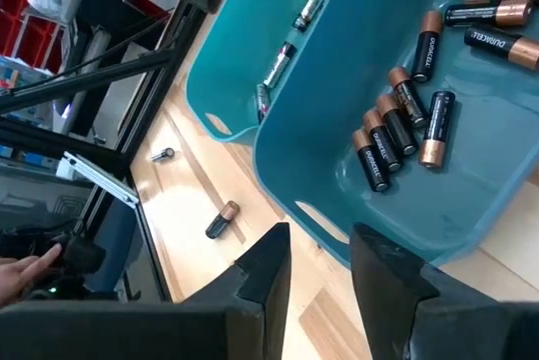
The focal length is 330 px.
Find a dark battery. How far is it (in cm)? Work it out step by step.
Position in the image: (525, 51)
Opposite edges: (504, 57), (511, 33)
Size in pixels = sqrt((511 - 504)^2 + (57 - 33)^2) = 25 px
Real size ≈ 1.3 cm
Distance = focal length * real size / size in pixels = 330 * 1.3 / 25 = 17.2 cm
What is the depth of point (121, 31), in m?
0.86
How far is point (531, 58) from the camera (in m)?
0.18
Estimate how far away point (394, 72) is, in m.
0.23
